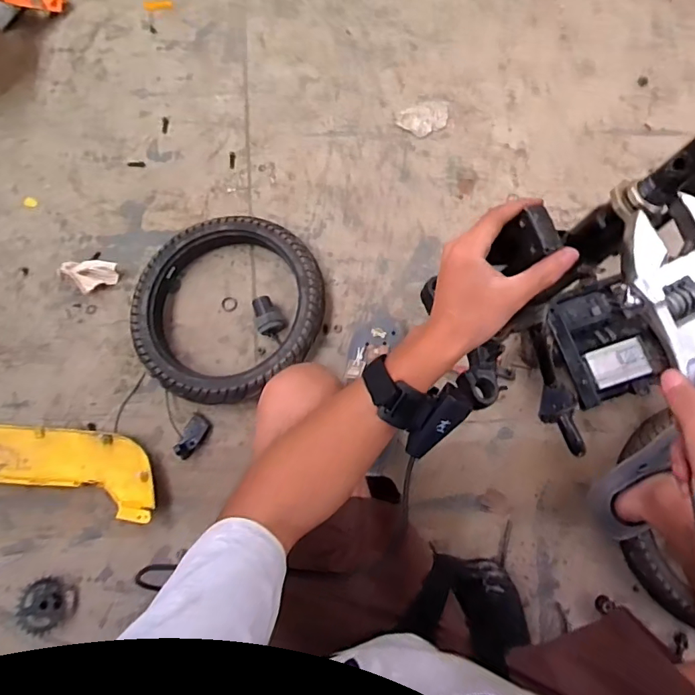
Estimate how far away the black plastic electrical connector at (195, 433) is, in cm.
87.9
